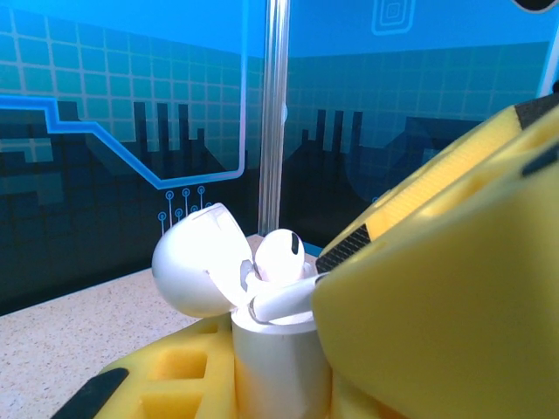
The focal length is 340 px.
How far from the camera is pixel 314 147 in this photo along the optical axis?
2.457ft

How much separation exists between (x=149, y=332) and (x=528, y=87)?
24.97 inches

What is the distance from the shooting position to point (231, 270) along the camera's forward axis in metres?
0.075

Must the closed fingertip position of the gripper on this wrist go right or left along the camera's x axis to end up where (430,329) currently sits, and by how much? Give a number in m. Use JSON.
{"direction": "right", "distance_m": 0.016}

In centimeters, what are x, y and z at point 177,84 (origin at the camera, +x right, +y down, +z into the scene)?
(-18.6, -22.8, 61.9)

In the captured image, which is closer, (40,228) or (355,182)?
(40,228)

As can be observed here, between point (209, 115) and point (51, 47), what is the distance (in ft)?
0.922

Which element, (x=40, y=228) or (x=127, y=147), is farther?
(x=127, y=147)

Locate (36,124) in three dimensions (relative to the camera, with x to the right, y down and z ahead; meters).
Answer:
(-0.342, -0.119, 0.473)

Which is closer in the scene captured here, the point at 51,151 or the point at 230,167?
the point at 51,151

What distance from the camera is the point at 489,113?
52.3 centimetres

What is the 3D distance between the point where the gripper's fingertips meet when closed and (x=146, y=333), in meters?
0.418

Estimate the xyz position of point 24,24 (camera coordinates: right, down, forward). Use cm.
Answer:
(-33.3, -24.2, 44.0)

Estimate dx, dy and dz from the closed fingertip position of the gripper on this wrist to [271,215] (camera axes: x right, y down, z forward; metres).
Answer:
(-0.022, -0.019, 0.750)

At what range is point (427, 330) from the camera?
39mm

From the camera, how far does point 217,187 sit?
740mm

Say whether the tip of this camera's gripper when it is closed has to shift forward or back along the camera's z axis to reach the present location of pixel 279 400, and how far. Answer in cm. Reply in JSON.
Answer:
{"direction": "back", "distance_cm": 3.4}

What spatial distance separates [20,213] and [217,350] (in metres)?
0.544

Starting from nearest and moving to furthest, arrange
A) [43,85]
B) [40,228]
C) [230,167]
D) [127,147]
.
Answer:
1. [43,85]
2. [40,228]
3. [127,147]
4. [230,167]

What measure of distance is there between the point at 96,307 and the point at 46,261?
4.42 inches

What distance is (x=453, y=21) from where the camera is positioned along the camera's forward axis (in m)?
0.534

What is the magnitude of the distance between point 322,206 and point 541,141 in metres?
0.722

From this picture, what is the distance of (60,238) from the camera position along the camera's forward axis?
52.8cm

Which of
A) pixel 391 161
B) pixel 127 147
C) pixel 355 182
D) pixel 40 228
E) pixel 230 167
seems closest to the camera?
pixel 40 228

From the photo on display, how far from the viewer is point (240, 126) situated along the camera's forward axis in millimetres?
749

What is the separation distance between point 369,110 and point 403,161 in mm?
118

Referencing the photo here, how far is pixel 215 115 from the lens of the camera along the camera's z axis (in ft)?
2.280
